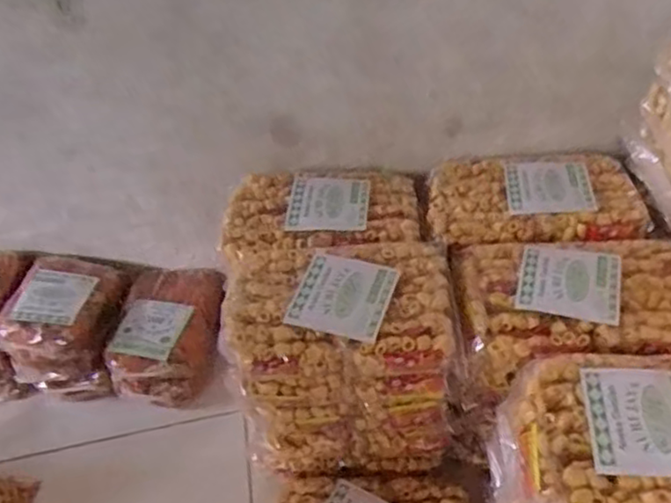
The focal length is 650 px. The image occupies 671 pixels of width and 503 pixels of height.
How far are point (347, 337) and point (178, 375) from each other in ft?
1.206

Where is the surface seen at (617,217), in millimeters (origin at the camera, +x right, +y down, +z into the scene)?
(331, -40, 754)

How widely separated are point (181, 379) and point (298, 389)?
288 millimetres

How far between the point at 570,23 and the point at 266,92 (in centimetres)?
38.5

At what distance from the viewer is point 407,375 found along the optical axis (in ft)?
2.219

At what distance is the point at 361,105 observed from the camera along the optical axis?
854mm

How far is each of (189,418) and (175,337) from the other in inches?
5.01

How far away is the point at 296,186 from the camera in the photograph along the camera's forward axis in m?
0.861

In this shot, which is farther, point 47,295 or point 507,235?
point 47,295

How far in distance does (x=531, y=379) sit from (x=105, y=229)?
0.694m

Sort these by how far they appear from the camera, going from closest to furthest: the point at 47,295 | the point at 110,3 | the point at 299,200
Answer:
the point at 110,3 < the point at 299,200 < the point at 47,295

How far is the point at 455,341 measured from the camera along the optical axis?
65.7 cm

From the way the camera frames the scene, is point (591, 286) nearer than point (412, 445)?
Yes

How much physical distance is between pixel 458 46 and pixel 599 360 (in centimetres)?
41.9

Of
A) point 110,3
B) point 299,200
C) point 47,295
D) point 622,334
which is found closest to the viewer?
point 622,334

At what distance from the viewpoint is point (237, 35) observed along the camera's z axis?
30.67 inches

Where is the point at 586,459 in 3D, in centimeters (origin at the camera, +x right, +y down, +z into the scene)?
(21.3, 17.7, 54.6)

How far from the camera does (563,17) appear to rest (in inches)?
30.37

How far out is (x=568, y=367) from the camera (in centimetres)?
60.1

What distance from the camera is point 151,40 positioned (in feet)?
2.563

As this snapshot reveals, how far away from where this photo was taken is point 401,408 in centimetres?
73.2

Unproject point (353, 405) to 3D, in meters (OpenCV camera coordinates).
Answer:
(0.021, 0.175, 0.732)

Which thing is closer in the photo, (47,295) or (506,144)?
(506,144)
